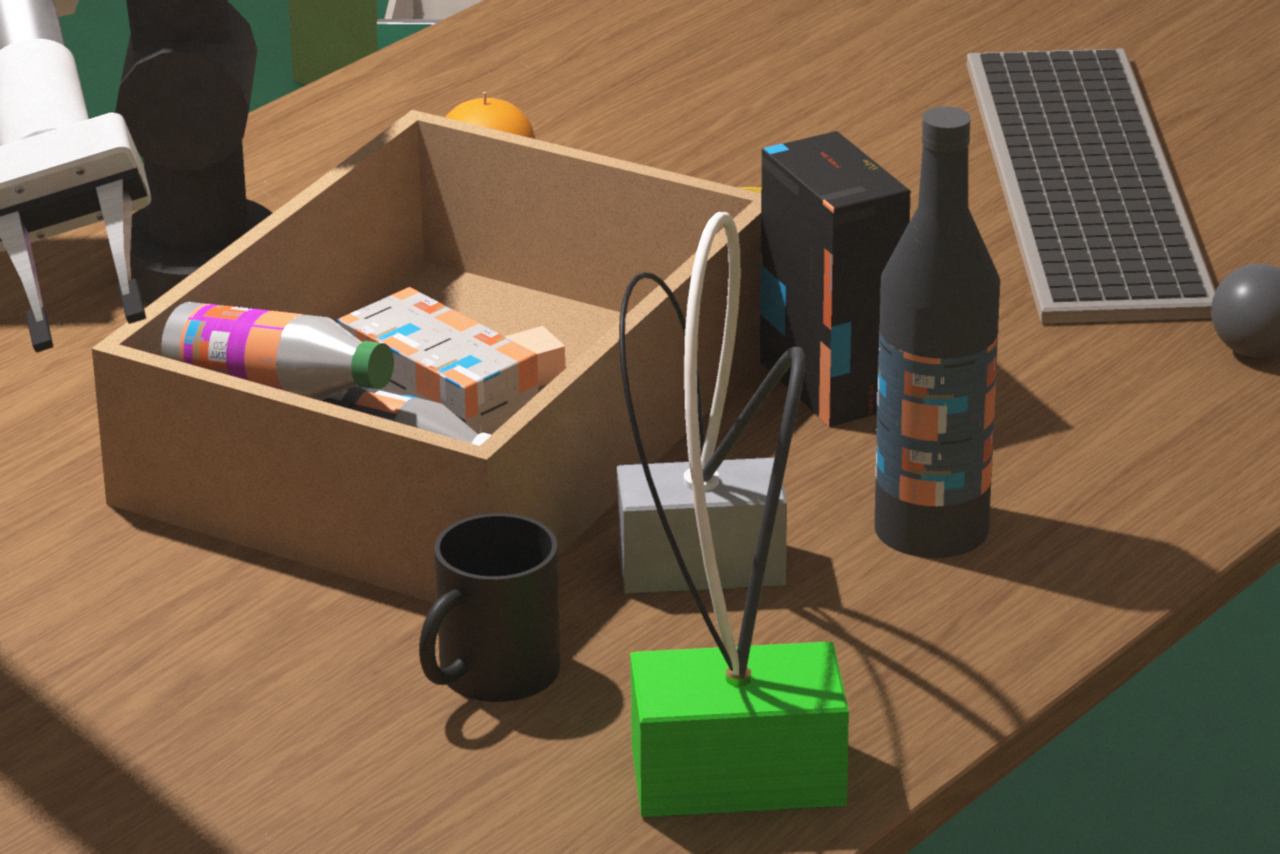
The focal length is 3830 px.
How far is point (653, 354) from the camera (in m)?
2.559
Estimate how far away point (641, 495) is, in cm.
244.2
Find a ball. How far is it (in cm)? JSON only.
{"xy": [1249, 310], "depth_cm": 268.0}
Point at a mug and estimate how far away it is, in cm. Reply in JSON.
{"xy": [494, 609], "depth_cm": 232.6}
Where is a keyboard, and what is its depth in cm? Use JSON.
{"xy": [1089, 188], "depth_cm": 291.2}
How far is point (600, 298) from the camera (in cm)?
278.3
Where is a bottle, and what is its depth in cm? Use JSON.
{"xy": [276, 349], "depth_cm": 247.5}
